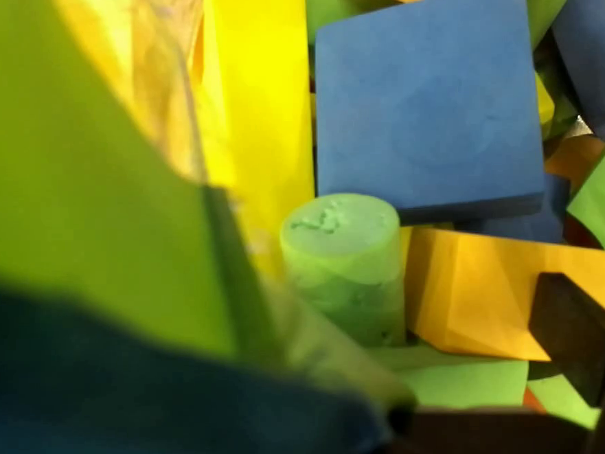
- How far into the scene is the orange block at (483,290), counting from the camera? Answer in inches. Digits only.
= 6.3
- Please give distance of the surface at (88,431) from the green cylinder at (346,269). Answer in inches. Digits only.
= 3.4
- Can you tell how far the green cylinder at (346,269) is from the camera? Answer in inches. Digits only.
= 6.0
